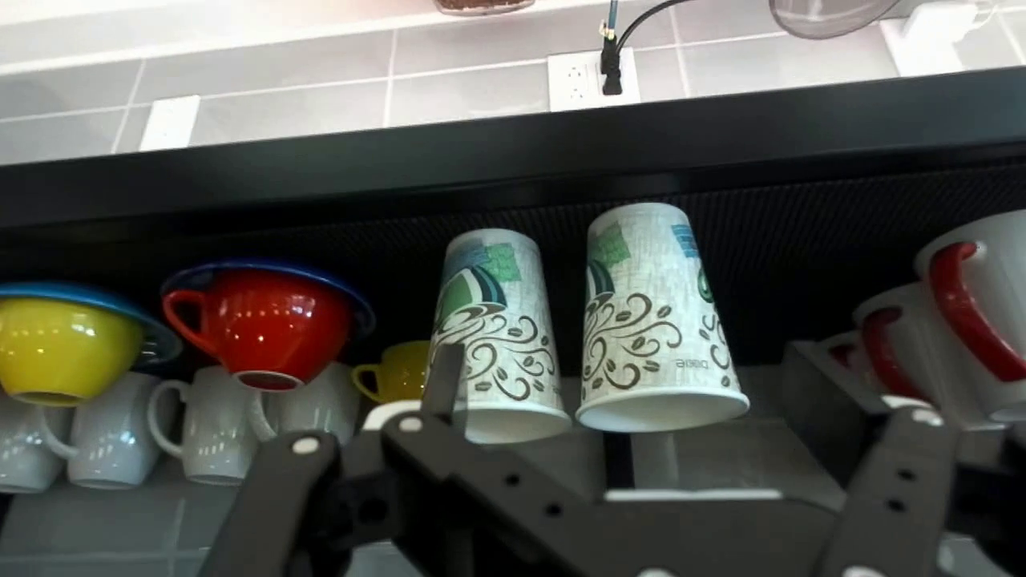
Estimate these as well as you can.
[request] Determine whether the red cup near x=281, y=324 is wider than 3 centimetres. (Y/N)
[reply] Y
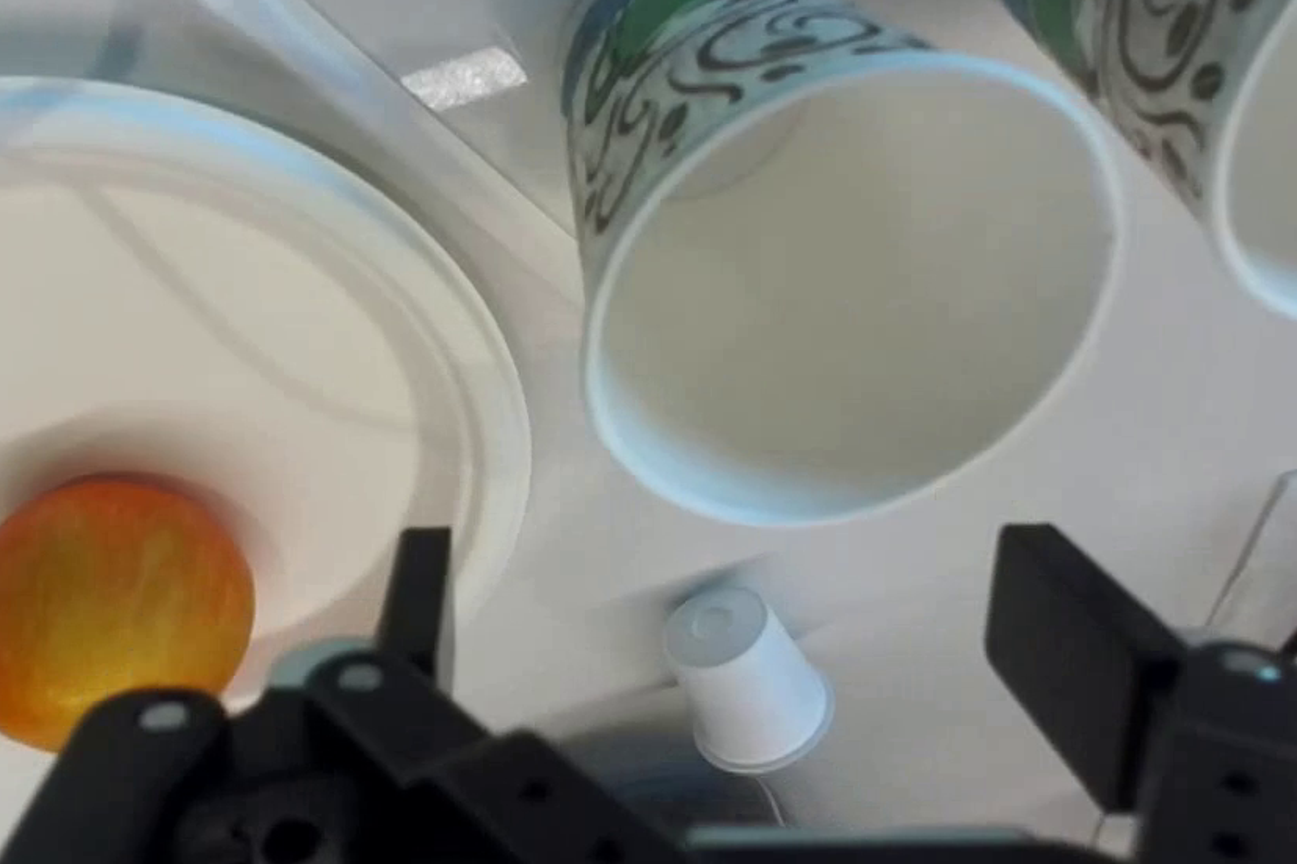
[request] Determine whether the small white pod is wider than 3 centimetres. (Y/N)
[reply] Y
